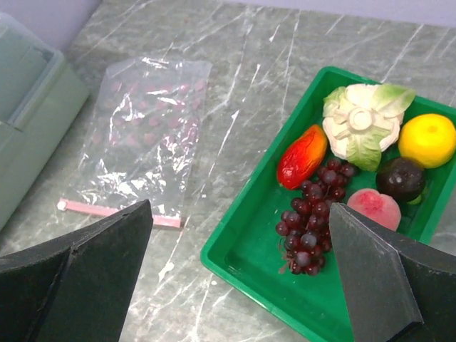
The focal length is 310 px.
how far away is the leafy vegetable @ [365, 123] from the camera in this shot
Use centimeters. 42.9
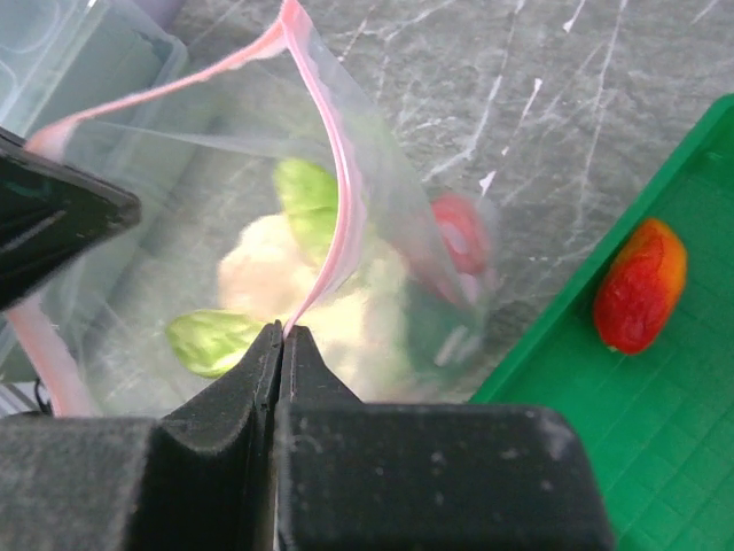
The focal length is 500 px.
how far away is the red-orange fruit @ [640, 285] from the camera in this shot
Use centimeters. 39.2
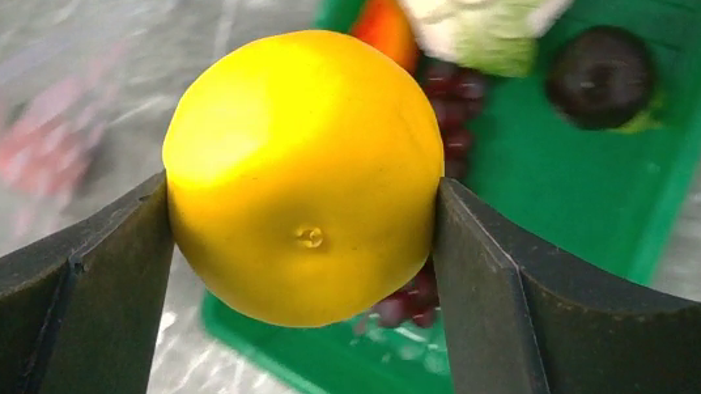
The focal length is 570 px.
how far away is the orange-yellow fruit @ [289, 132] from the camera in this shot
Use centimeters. 12.4
